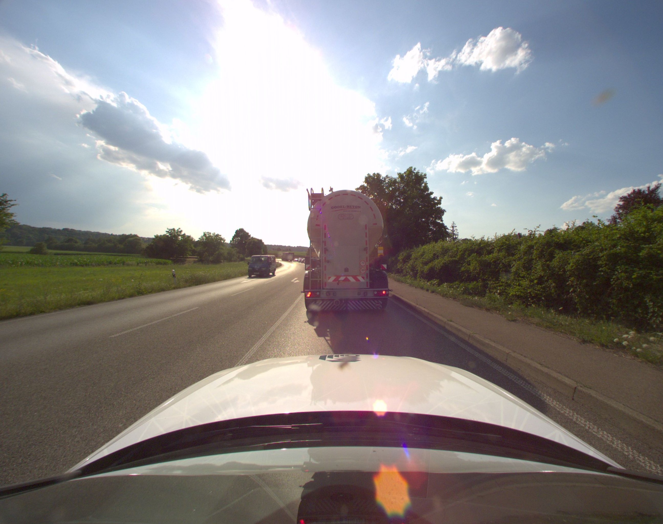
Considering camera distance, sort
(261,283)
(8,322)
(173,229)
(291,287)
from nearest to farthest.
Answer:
(8,322) → (291,287) → (261,283) → (173,229)

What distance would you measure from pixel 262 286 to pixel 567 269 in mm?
13780

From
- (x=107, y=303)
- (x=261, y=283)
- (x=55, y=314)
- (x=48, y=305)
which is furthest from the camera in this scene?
(x=261, y=283)

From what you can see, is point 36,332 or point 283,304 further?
point 283,304

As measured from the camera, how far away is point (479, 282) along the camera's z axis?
9.26 m

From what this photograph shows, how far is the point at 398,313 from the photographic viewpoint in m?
7.18

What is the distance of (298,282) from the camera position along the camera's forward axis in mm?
18139

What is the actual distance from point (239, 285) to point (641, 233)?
16560 mm

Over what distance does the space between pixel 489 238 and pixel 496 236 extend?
14.0 inches

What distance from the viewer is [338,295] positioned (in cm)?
723

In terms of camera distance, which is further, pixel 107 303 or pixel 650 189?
pixel 650 189

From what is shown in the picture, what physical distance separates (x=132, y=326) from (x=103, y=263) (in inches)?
1847

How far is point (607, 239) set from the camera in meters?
5.41

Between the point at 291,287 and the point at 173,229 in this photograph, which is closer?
the point at 291,287

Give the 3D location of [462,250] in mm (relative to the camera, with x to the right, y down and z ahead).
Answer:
(5724, -458, 11251)

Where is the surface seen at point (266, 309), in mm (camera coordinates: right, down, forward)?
(-2236, 1552, 7916)

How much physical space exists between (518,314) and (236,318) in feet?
23.2

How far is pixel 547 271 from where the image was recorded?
628 centimetres

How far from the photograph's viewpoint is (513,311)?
6353 millimetres

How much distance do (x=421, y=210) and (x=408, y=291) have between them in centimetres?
1718

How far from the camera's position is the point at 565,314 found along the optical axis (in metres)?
5.75

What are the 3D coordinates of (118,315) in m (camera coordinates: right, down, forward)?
(-6.14, 1.54, 7.00)

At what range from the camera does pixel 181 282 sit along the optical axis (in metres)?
14.9
